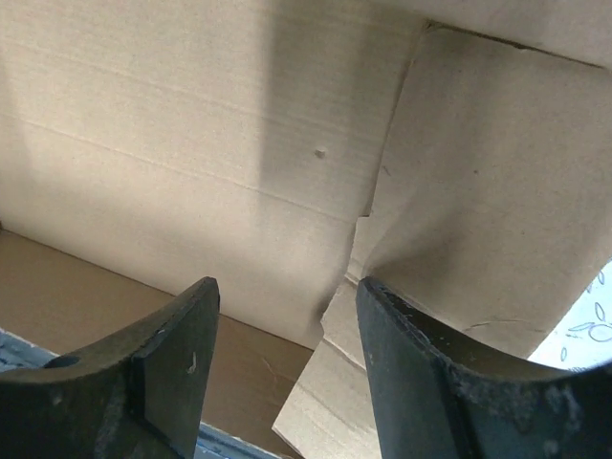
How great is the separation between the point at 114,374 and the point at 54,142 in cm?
18.8

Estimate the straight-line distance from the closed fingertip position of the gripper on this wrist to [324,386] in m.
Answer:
0.051

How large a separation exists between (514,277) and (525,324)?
0.058 feet

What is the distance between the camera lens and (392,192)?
0.139 m

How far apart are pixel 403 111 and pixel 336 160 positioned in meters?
0.046

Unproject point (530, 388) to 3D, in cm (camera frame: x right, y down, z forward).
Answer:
(2.4, 1.7, 4.4)

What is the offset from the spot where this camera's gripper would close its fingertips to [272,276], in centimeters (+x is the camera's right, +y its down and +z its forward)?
(-1.1, 0.5, 6.6)

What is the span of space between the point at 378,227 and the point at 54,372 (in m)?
0.108

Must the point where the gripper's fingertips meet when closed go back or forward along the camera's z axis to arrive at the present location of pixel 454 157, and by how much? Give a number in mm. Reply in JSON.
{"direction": "back", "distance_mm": 24}

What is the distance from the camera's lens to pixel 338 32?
146 millimetres

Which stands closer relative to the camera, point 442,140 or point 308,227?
point 442,140

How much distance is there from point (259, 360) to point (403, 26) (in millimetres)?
171

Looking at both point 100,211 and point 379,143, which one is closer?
point 379,143

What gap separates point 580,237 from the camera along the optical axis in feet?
0.385

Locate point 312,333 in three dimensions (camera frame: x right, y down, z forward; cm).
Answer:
(0.3, 5.7, 22.6)

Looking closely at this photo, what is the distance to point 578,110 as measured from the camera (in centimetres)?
10.5

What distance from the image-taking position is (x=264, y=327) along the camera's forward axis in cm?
23.7

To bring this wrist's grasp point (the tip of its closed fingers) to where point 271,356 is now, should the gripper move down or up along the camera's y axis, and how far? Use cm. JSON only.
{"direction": "down", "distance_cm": 4.9}

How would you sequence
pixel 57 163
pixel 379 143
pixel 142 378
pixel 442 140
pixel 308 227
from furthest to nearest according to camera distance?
pixel 57 163 → pixel 308 227 → pixel 379 143 → pixel 442 140 → pixel 142 378

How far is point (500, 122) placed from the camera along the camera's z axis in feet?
0.377

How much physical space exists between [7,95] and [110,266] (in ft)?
0.349

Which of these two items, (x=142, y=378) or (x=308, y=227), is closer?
(x=142, y=378)

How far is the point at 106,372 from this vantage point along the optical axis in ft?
0.209

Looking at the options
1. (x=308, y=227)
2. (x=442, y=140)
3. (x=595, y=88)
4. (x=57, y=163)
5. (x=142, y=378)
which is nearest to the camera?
(x=142, y=378)

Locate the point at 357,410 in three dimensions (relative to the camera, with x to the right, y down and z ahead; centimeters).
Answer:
(2.0, 7.1, 16.2)

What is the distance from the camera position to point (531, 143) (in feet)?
0.371

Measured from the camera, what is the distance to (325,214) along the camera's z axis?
0.610 ft
